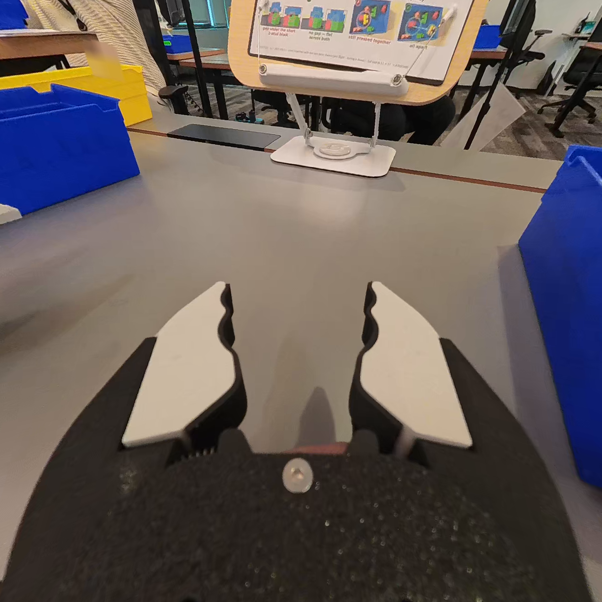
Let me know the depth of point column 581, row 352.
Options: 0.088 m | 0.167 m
0.167 m
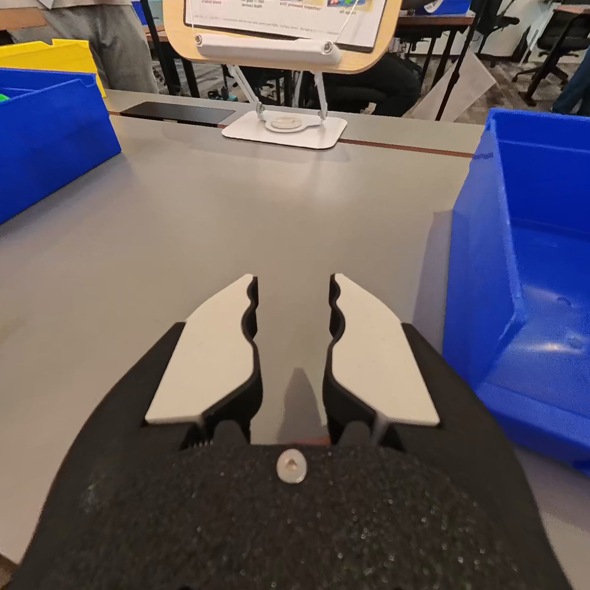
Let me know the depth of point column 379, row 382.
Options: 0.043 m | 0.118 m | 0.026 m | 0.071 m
0.071 m
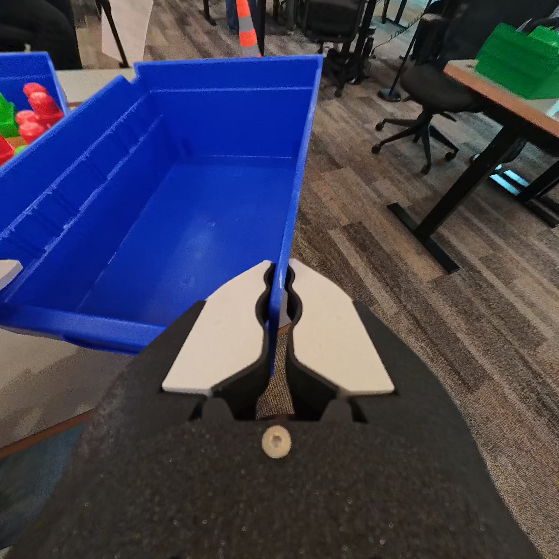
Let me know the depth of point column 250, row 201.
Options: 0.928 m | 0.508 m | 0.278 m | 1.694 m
0.278 m
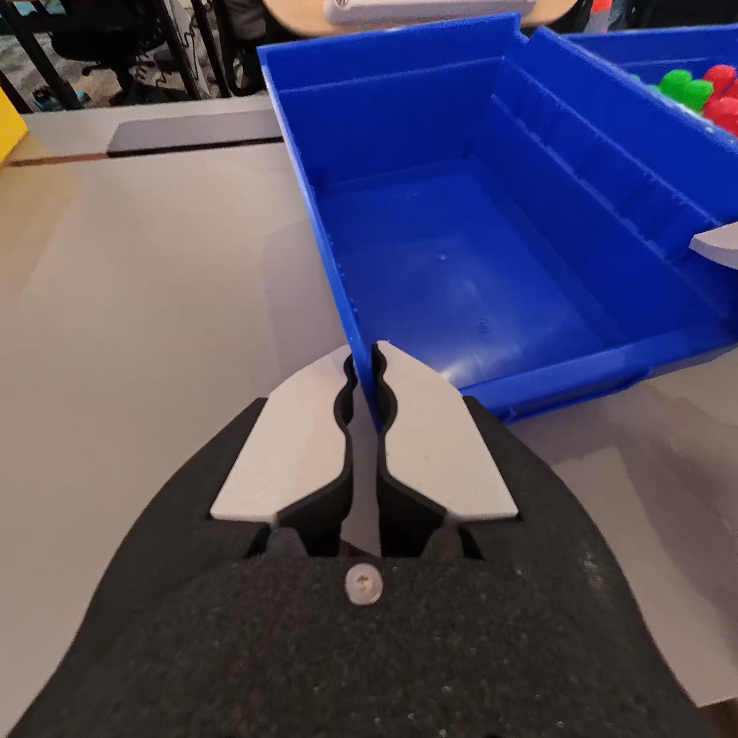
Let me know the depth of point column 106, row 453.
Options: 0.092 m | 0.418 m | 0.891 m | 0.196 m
0.196 m
